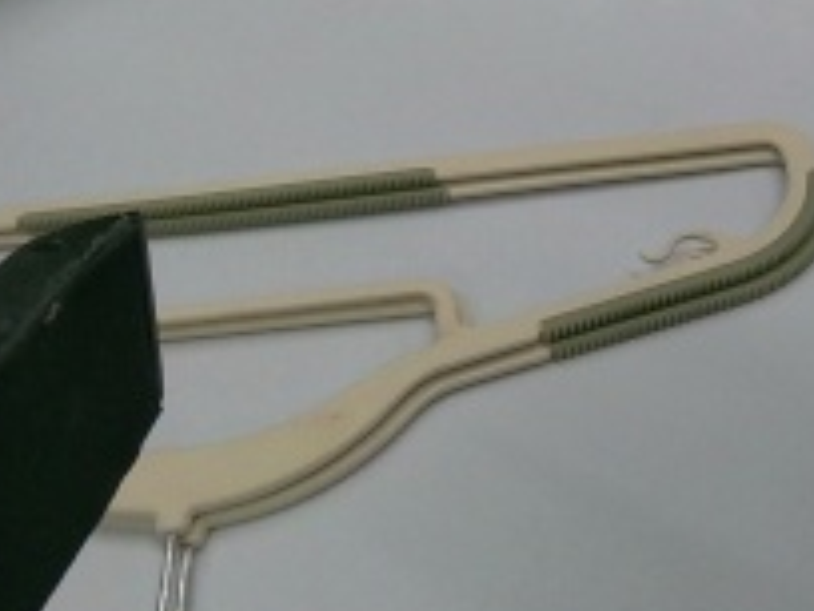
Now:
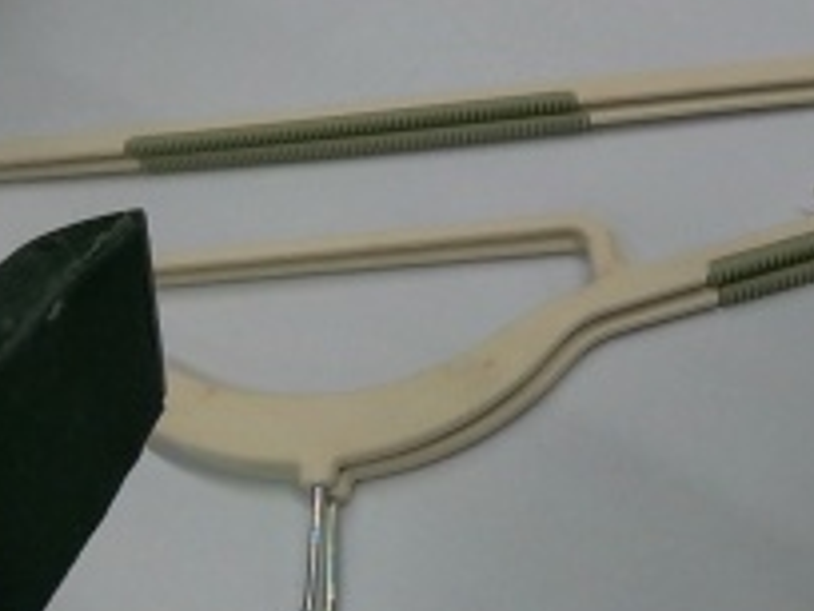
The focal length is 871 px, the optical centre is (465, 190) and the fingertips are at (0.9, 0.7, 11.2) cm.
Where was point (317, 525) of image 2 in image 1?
[169, 570]
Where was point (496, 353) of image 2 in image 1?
[345, 407]
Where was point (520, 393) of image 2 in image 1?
[365, 443]
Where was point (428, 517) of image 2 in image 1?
[278, 558]
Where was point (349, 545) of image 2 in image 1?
[198, 588]
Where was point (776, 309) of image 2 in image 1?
[604, 362]
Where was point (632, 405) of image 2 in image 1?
[465, 452]
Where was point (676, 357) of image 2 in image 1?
[512, 407]
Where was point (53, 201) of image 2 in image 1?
out of view
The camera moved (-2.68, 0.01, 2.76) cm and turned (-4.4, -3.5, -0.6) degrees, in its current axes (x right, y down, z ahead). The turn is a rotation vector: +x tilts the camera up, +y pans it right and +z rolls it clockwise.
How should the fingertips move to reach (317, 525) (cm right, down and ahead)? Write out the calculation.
Match in image 1: (169, 570)
Lens distortion: small
Corrected for the turn = (169, 570) rotated by (4.4, 3.5, 0.6) degrees = (231, 484)
Disparity in x = 231 - 317 = -86 px
Pixels from centre = 231 - 465 = -234 px
Depth = (focal length * move right - pixels from centre * move ahead) / disparity = (871 * (-2.68) - (-234) * 2.76) / (-86) = (-2334.28 - (-645.84)) / (-86) = -1688.44 / (-86) = 19.6 cm
Right of the camera = (x - centre x) * depth / focal length = (317 - 465) * 19.6 / 871 = -3.3 cm
Down from the camera = (y - centre y) * depth / focal length = (525 - 190) * 19.6 / 871 = 7.5 cm
Offset = (right, down, depth) - fingertips = (-3.3, 7.5, 19.6) - (0.9, 0.7, 11.2) = (-4.2, 6.8, 8.4) cm
Between the fingers? no
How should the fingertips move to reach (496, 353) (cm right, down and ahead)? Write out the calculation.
Match in image 1: (345, 407)
Lens distortion: small
Corrected for the turn = (345, 407) rotated by (4.4, 3.5, 0.6) degrees = (398, 335)
Disparity in x = 398 - 496 = -98 px
Pixels from centre = 398 - 465 = -67 px
Depth = (focal length * move right - pixels from centre * move ahead) / disparity = (871 * (-2.68) - (-67) * 2.76) / (-98) = (-2334.28 - (-184.92)) / (-98) = -2149.36 / (-98) = 21.9 cm
Right of the camera = (x - centre x) * depth / focal length = (496 - 465) * 21.9 / 871 = 0.8 cm
Down from the camera = (y - centre y) * depth / focal length = (353 - 190) * 21.9 / 871 = 4.1 cm
Offset = (right, down, depth) - fingertips = (0.8, 4.1, 21.9) - (0.9, 0.7, 11.2) = (-0.1, 3.4, 10.7) cm
Between the fingers? no
